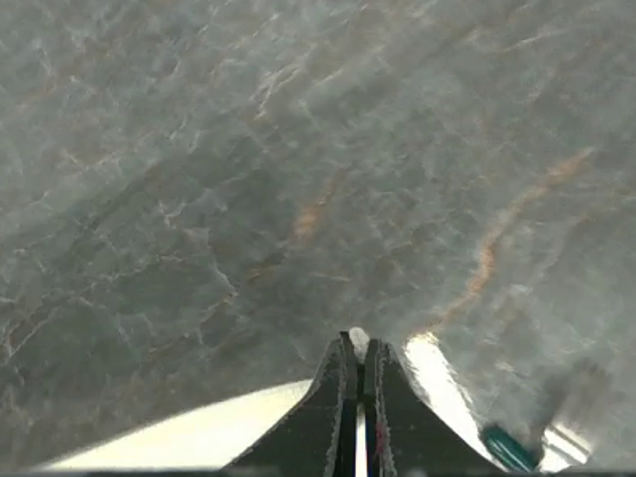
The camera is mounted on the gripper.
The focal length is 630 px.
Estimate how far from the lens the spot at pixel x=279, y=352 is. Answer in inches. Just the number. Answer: 15.1
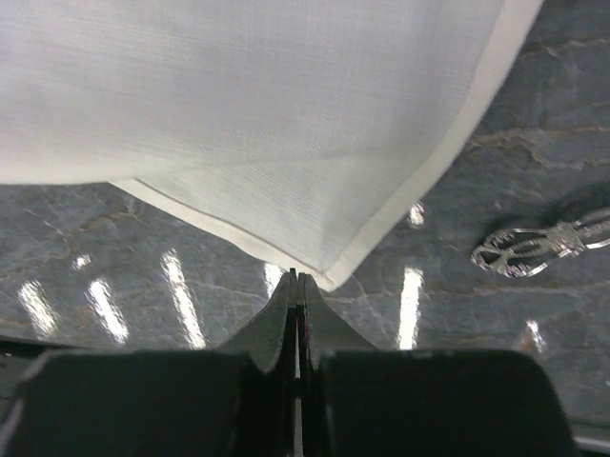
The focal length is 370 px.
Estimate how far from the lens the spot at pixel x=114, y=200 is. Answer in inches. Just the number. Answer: 7.2
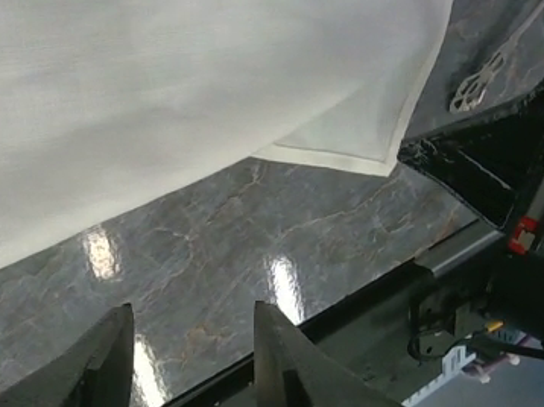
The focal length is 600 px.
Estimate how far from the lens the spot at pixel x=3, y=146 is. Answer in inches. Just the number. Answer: 10.0
